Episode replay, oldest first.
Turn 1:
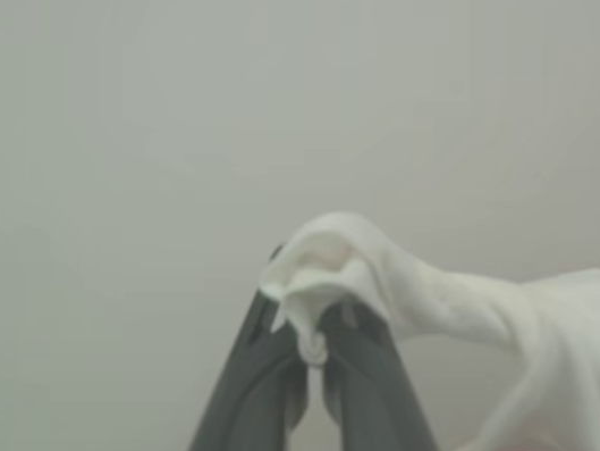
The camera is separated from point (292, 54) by 14in.
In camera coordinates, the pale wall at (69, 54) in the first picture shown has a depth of 14in.
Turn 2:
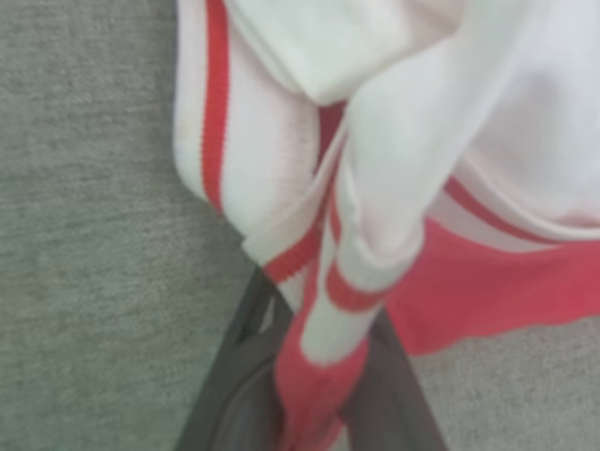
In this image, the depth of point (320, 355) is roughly 3in.
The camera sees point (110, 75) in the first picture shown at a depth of 14in.
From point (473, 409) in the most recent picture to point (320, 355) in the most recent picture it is 3in.
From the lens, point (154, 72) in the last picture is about 4in away.
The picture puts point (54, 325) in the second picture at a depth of 4in.
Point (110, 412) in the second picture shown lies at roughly 4in from the camera.
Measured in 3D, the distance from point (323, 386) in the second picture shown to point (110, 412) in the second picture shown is 2in.
